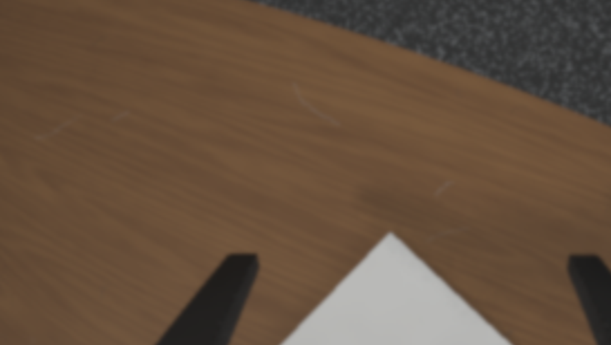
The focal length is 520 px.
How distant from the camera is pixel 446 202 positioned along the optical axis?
178mm

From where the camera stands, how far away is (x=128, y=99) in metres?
0.214

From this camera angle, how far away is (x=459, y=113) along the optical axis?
184 mm

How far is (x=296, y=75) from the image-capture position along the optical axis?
20.0cm

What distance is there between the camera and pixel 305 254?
0.184 meters

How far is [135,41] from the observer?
22.0cm

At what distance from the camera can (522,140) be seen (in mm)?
177
